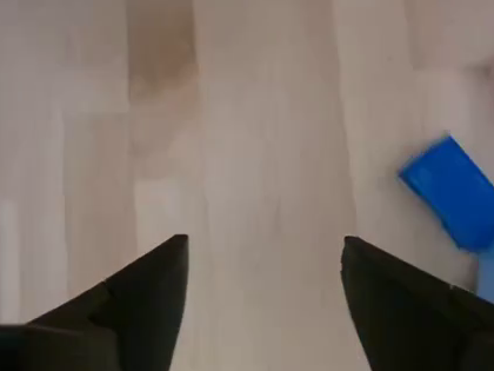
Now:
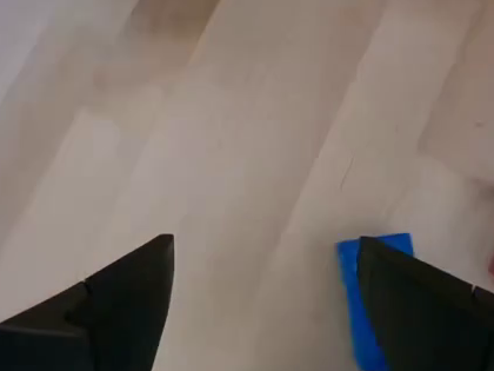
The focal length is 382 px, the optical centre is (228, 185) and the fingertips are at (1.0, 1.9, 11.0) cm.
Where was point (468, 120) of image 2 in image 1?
[434, 28]
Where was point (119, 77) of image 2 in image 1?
[150, 140]
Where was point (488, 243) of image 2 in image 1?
out of view
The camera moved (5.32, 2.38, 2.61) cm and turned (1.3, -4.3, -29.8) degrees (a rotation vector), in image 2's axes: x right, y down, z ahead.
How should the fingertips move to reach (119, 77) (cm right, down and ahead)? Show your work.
Match in image 1: (150, 140)
Lens distortion: small
With the camera's turn undone = (150, 140) rotated by (-1.3, 4.3, 29.8) degrees = (208, 124)
Parallax in x = 208 - 119 = 89 px
Pixels from centre = 208 - 228 = -20 px
Depth = (focal length × move right - pixels from centre × move ahead) / parallax = (382 × 5.32 - (-20) × 2.61) / 89 = (2032.24 - (-52.2)) / 89 = 2084.44 / 89 = 23.4 cm
Right of the camera = (x - centre x) × depth / focal length = (119 - 228) × 23.4 / 382 = -6.7 cm
Down from the camera = (y - centre y) × depth / focal length = (77 - 185) × 23.4 / 382 = -6.6 cm
From the fingertips = (right, down, depth) - fingertips = (-6.7, -6.6, 23.4) - (1.0, 1.9, 11.0) = (-7.7, -8.5, 12.4) cm
Between the fingers? no
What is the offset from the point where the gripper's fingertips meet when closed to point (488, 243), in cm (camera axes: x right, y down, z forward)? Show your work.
Match in image 1: out of view, so can't triangulate
Depth ≈ 19.7 cm
Right of the camera ≈ 13.6 cm
Down from the camera ≈ 3.0 cm
From the fingertips = (right, down, depth) - fingertips = (13.6, 3.0, 19.7) - (1.0, 1.9, 11.0) = (12.6, 1.1, 8.7) cm
Between the fingers? no
